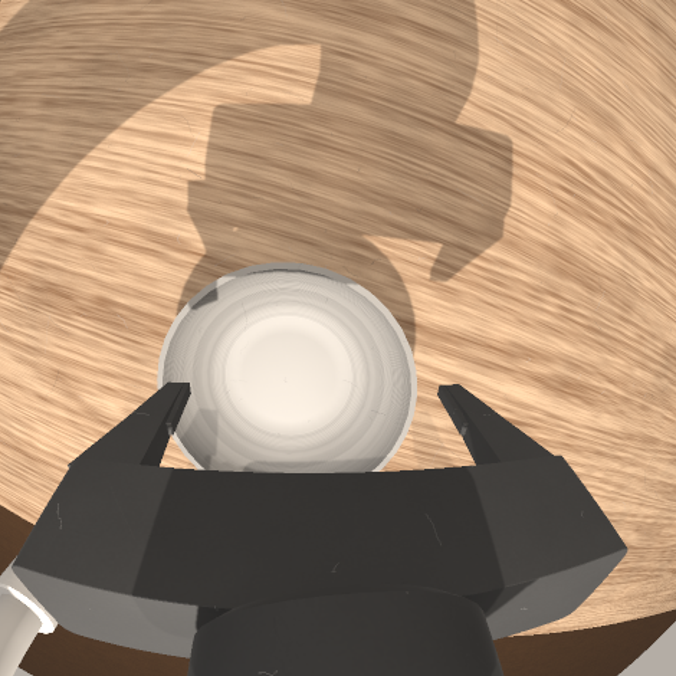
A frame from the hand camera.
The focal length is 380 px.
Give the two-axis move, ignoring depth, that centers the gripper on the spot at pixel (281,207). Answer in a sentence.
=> Along its own axes, the gripper should go toward the spot at pixel (281,207) by 1.5 centimeters to the left and 6.2 centimeters up.
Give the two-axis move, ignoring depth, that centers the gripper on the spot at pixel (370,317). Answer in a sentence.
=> Along its own axes, the gripper should go toward the spot at pixel (370,317) by 2.8 centimeters to the right and 1.4 centimeters up.
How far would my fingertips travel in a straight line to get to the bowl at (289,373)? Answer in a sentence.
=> From the end effector fingertips to the bowl at (289,373) it is 6.2 centimeters.
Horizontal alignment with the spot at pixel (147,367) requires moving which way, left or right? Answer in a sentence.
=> To line up with the spot at pixel (147,367), the gripper must shift left.
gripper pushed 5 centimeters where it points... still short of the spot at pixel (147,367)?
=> Yes
